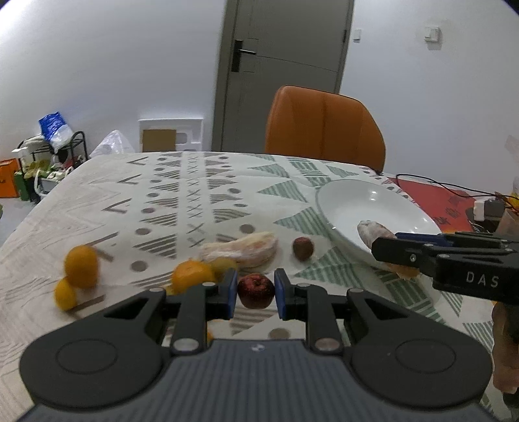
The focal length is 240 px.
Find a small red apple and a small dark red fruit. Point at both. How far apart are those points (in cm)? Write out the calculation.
Small red apple: pixel (256, 290), depth: about 12.6 cm
Small dark red fruit: pixel (303, 248), depth: about 26.0 cm
Offset across the image: about 5.1 cm
Depth offset = 26.0 - 12.6 = 13.4 cm
Total distance = sqrt(offset across the image^2 + depth offset^2) = sqrt(5.1^2 + 13.4^2) = 14.3 cm
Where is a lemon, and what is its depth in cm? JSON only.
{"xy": [65, 294], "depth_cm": 15.6}
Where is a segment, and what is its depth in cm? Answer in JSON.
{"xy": [373, 230], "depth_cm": 17.8}
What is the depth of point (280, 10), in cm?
117.2
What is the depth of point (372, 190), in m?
0.378
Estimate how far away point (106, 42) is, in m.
1.075
